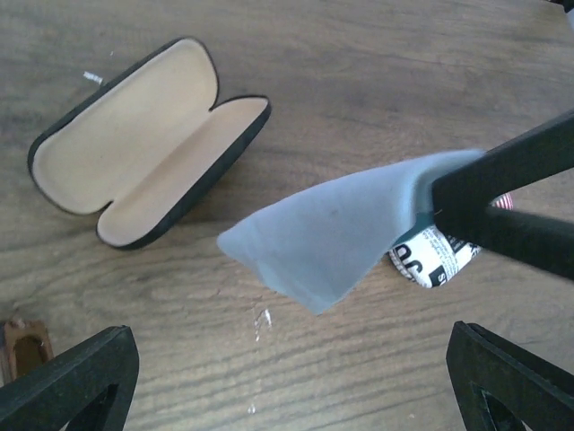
**width of the case located at (144, 147)? Reply in plain English.**
I'd put it at 3.8 in.

**Please give distance of the light blue cloth located at (327, 242) from the case located at (144, 147). Reply in plain English.**
Best guess: 7.6 in.

**please estimate depth for the light blue cloth
Reply in plain English.**
Maybe 5.1 in.

**How long is it, the case located at (144, 147)? Reply in plain English.**
Approximately 6.1 in.

**The case located at (144, 147) — depth? Reply in plain English.**
Depth: 10.4 in.

